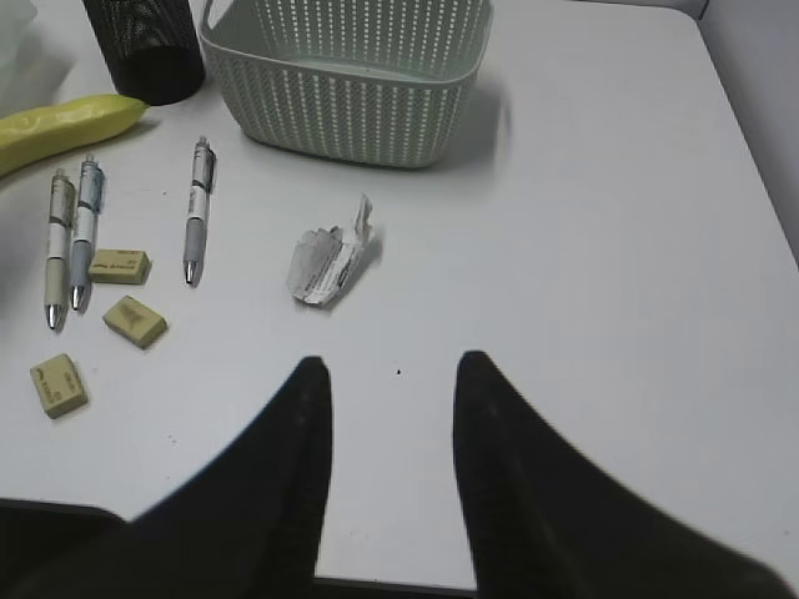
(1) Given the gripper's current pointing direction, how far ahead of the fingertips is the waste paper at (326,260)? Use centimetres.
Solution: Approx. 27.4 cm.
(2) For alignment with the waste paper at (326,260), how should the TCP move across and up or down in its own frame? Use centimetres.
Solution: Left by 4.1 cm, down by 8.4 cm.
